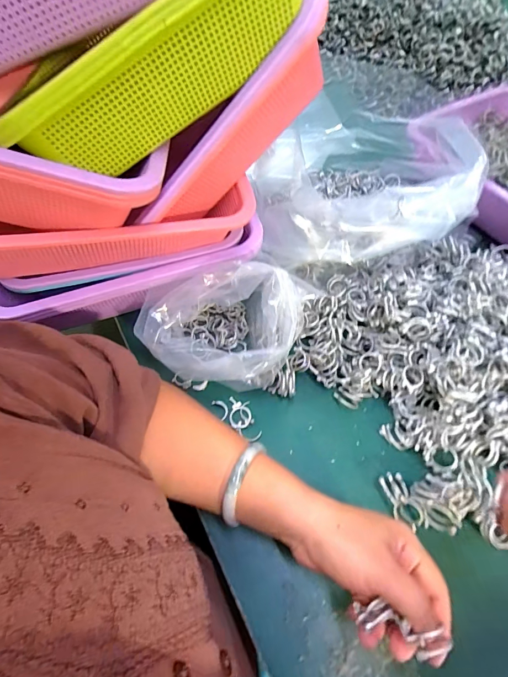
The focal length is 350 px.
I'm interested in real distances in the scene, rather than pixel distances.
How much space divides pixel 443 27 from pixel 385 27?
0.107 m

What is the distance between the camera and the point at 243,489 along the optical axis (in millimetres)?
282

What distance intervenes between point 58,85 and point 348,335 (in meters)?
0.337

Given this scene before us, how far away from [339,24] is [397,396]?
0.830 metres

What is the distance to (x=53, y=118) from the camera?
218 mm

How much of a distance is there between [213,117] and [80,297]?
0.206 metres

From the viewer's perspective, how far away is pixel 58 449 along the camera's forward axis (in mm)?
202

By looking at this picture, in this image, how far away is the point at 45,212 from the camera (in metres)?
0.275

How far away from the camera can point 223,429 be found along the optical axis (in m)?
0.314

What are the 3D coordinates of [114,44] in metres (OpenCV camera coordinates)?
(-0.085, -0.179, 0.199)

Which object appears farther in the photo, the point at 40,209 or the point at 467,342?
the point at 467,342

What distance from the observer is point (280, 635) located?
11.65 inches

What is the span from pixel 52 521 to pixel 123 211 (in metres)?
0.229

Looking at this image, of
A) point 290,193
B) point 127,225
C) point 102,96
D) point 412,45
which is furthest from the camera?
point 412,45

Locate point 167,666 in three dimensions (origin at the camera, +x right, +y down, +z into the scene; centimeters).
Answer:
(-4.8, 17.4, 19.5)

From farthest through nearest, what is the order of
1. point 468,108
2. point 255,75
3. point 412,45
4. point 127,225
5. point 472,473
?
point 412,45
point 468,108
point 472,473
point 127,225
point 255,75

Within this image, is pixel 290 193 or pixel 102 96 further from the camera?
pixel 290 193

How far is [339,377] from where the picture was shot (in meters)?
0.387

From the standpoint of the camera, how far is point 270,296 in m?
0.340

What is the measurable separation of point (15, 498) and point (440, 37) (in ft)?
3.072

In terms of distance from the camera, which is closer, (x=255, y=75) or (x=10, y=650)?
(x=10, y=650)

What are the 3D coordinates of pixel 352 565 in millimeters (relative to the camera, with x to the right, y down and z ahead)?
(64, 150, 249)

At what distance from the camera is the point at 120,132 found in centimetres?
24.9
